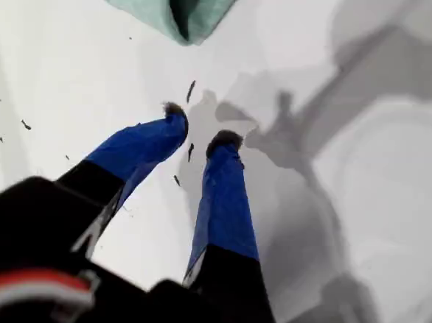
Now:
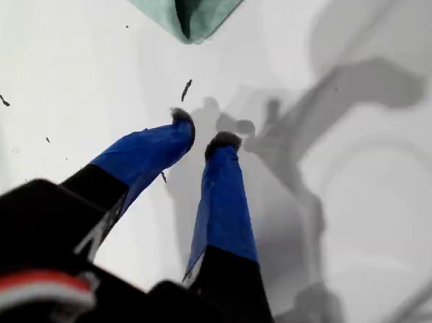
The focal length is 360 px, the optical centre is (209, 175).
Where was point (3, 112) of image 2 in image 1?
[26, 136]
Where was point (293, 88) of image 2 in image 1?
[295, 74]
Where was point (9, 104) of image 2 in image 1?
[30, 128]
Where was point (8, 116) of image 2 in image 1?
[31, 139]
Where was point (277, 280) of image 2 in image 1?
[301, 275]
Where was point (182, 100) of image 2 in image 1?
[187, 102]
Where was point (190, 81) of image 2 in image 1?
[193, 82]
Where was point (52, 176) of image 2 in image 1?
hidden
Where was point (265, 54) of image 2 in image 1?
[264, 45]
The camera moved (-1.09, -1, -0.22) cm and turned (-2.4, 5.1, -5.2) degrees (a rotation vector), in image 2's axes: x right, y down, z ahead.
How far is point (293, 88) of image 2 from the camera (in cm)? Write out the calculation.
In image 1: (295, 74)
Lens distortion: small
Without the rotation = (295, 74) rotated by (2.4, -5.1, 5.2) degrees = (272, 66)
Disparity in y = 66 − 88 = -22 px
Pixels from centre = 66 − 175 = -109 px
Depth = (focal length × move down − pixels from centre × move ahead) ÷ disparity = (360 × (-1) − (-109) × (-0.22)) ÷ (-22) = (-360 − 23.98) ÷ (-22) = -383.98 ÷ (-22) = 17.5 cm
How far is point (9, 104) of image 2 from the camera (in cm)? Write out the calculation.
In image 1: (30, 128)
Lens distortion: small
Without the rotation = (30, 128) rotated by (2.4, -5.1, 5.2) degrees = (-7, 91)
Disparity in x = -7 − 9 = -16 px
Pixels from centre = -7 − 209 = -216 px
Depth = (focal length × move right − pixels from centre × move ahead) ÷ disparity = (360 × (-1.09) − (-216) × (-0.22)) ÷ (-16) = (-392.4 − 47.52) ÷ (-16) = -439.92 ÷ (-16) = 27.5 cm
